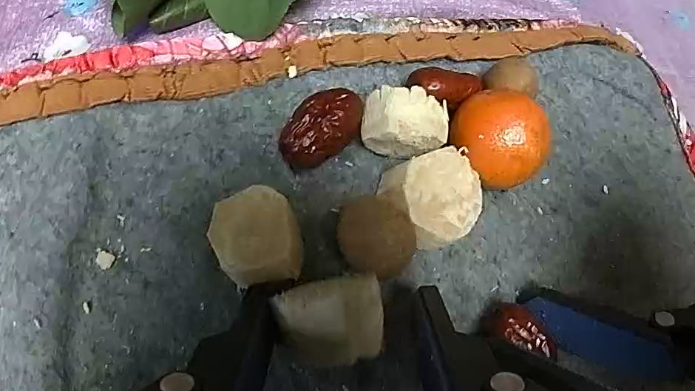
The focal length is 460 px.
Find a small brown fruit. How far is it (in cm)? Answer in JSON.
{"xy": [376, 235], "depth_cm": 12.1}
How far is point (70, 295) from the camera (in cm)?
11.2
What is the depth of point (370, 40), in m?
0.167
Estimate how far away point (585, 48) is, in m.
0.190
